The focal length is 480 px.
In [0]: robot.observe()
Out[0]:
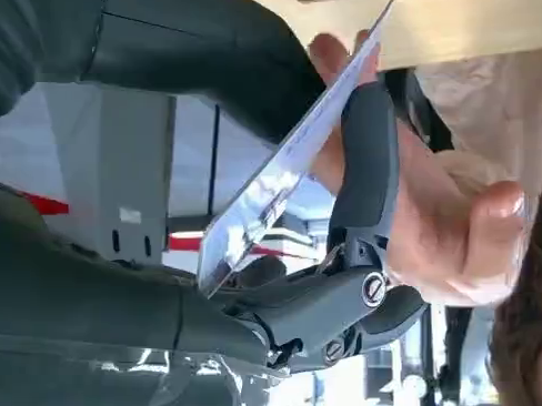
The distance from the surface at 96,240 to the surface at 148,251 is 151 millimeters.
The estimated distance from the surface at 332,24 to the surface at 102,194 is 713 millimeters.
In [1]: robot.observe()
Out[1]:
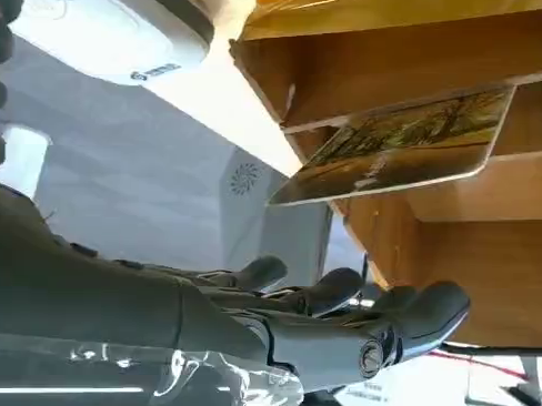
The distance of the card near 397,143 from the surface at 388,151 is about 5 millimeters.
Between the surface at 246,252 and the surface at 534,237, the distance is 993 millimeters.
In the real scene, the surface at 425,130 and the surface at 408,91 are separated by 26 millimeters, point to point.
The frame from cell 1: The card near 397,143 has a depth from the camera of 119 millimeters.
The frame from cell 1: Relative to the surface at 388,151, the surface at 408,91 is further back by 24 millimeters.
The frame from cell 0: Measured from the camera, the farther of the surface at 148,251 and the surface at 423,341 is the surface at 423,341.
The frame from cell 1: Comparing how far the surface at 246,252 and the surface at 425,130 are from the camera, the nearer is the surface at 425,130.
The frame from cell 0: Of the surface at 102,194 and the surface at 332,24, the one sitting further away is the surface at 102,194.
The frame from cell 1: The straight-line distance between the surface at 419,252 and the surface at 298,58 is 125 millimeters.
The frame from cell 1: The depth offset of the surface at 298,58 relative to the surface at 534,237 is -35 millimeters.
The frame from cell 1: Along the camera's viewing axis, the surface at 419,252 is 246 millimeters out.
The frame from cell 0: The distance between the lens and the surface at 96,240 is 1035 millimeters.
